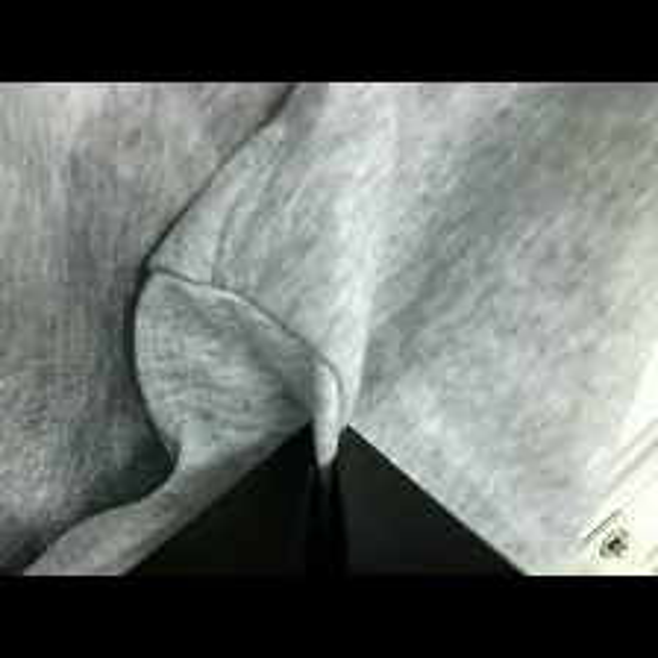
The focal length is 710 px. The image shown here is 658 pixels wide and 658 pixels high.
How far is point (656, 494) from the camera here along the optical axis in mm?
367

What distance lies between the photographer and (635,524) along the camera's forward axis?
1.209ft

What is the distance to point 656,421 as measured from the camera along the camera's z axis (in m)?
0.355

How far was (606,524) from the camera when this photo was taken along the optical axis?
369 mm
